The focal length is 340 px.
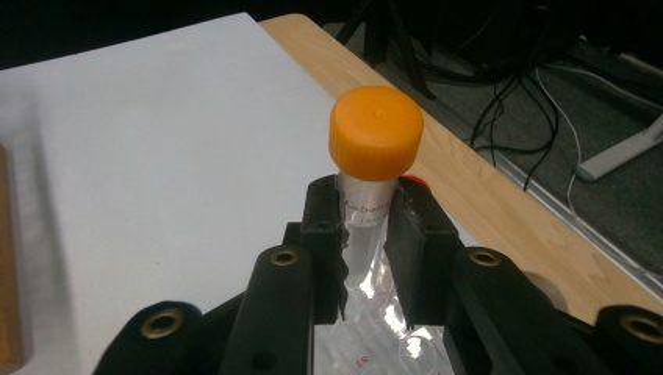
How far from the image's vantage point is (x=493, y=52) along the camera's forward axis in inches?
53.59

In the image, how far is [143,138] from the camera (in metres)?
0.36

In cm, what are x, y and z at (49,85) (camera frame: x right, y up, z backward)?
(-34.6, 12.7, -41.5)

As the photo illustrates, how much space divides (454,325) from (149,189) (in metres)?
0.31

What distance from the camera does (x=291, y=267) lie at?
6.9cm

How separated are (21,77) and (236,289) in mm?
421

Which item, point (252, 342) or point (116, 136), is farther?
point (116, 136)

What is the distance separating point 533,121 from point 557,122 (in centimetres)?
9.2

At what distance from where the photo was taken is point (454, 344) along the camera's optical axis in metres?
0.07

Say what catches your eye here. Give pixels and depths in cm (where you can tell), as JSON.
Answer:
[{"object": "orange-capped plastic test tube", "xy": [372, 167], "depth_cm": 6.6}, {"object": "clear plastic tube rack", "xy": [374, 344]}]

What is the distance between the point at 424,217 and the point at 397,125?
0.03 metres

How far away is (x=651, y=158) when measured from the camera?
1.22 m

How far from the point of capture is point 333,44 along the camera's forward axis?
517mm

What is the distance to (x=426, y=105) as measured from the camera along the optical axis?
1391 millimetres

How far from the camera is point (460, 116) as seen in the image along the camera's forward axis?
4.441 feet

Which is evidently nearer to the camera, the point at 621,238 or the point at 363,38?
the point at 621,238

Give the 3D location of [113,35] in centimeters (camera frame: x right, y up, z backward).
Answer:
(-53.4, 37.7, -82.9)

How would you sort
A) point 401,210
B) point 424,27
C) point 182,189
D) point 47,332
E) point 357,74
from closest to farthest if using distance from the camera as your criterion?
point 401,210, point 47,332, point 182,189, point 357,74, point 424,27
